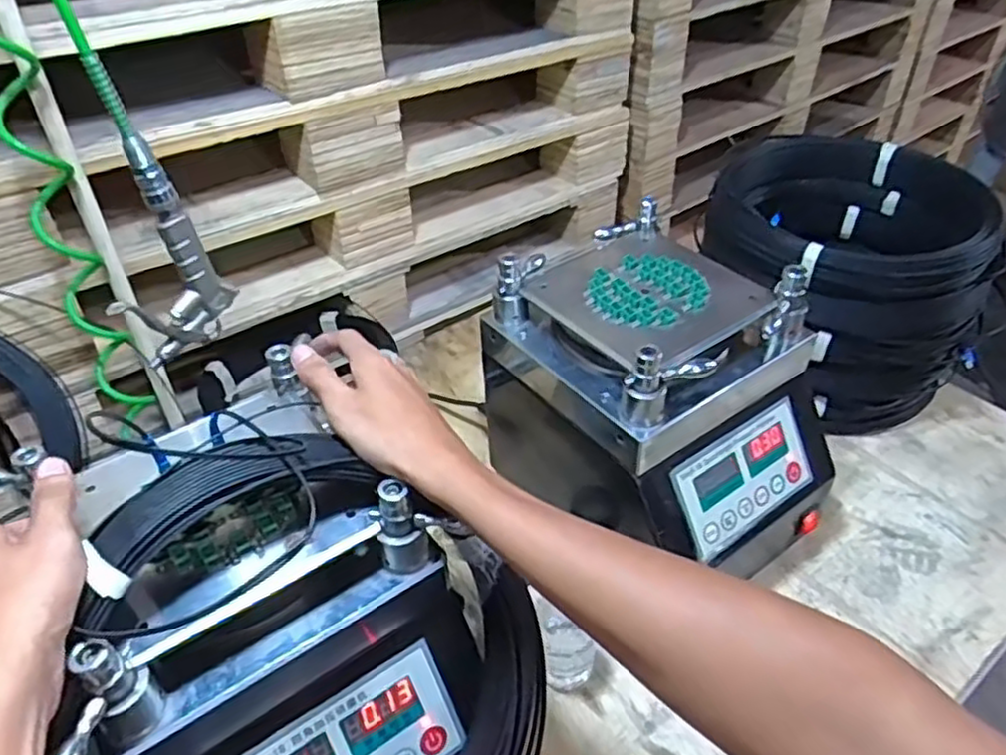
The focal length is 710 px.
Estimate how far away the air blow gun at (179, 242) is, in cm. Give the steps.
Edge pixels: (124, 137), (226, 310)
True size ≈ 15.8 cm
Apparent size = √((226 − 124)² + (310 − 137)²) = 201 px
Depth = focal length × true size / apparent size = 710 × 15.8 / 201 = 55.8 cm
